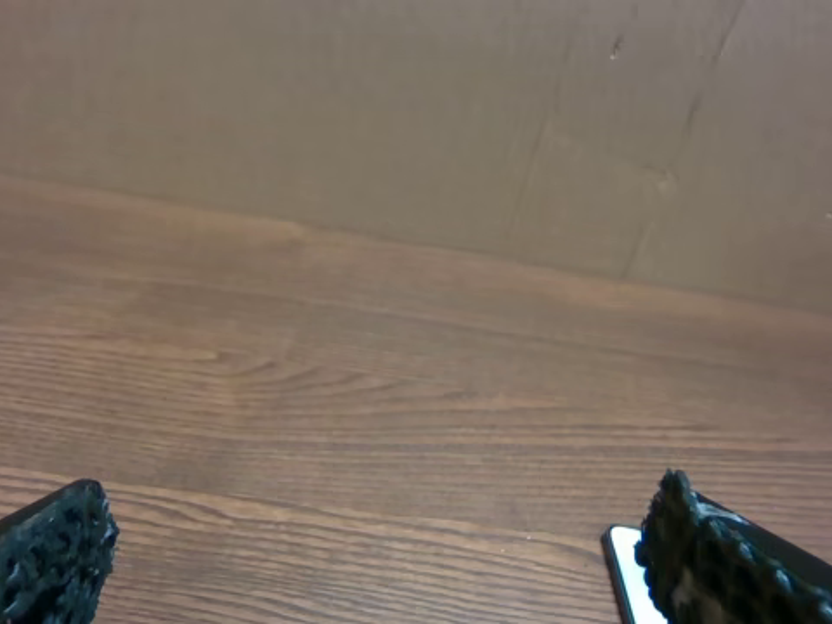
Query: how far is the phone in front of gripper along the direction its pointing
Result: roughly 0.13 metres
Query: You're looking through the wrist camera. How would you move to aim straight at the phone?
Result: 0.12 metres to the right, 0.17 metres down
